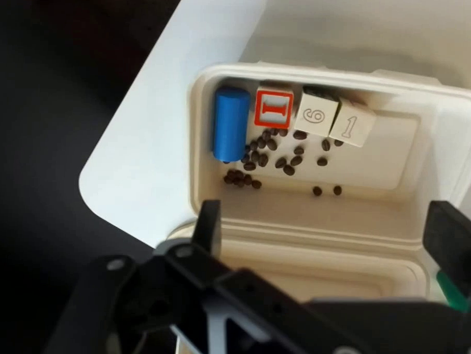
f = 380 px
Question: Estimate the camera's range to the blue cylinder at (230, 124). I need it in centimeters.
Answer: about 32.3 centimeters

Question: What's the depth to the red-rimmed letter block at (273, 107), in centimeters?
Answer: about 30.9 centimeters

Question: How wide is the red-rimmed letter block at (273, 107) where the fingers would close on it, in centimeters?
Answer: about 2.9 centimeters

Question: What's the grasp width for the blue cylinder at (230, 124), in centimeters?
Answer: about 2.9 centimeters

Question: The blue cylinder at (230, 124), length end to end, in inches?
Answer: about 2.6 inches

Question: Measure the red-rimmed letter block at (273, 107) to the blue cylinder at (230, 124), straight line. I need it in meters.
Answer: about 0.040 meters

